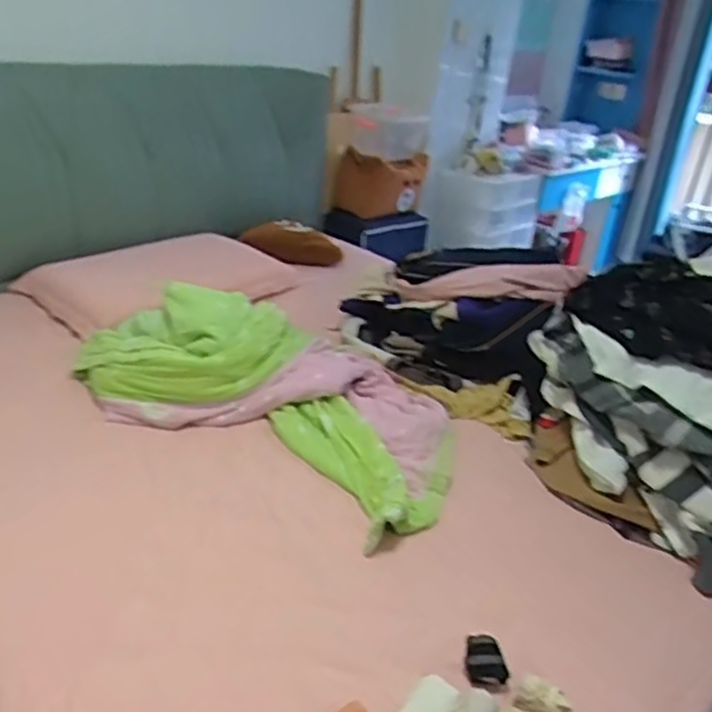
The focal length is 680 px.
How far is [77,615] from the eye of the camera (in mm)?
1002

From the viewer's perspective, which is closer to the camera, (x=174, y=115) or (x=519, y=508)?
(x=519, y=508)

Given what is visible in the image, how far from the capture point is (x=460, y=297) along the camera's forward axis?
6.270 ft

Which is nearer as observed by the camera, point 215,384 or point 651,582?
point 651,582

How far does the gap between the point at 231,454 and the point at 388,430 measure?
36.7 cm

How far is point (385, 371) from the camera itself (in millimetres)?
1762

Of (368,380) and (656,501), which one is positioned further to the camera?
(368,380)

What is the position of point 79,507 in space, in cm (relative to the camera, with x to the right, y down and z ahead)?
(-49.3, 27.1, 122.0)

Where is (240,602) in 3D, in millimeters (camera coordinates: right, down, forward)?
(-180, 383, 1064)

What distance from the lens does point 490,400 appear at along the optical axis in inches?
67.40

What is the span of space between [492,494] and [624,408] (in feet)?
1.048

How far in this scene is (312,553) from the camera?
119.9cm

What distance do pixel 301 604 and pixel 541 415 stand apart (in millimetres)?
741

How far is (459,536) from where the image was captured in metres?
1.356

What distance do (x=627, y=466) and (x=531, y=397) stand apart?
32.7 centimetres

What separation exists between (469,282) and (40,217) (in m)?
1.267

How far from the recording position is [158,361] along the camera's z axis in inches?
59.69

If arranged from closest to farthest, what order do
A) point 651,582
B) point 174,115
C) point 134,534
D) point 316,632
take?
point 316,632, point 134,534, point 651,582, point 174,115

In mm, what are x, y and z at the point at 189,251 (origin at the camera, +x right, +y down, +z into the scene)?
(-515, -323, 2122)

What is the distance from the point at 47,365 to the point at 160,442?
466 mm

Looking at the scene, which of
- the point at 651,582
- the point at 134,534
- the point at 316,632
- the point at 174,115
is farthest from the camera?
the point at 174,115

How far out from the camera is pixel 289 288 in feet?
7.001

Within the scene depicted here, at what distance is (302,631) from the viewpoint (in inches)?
41.26
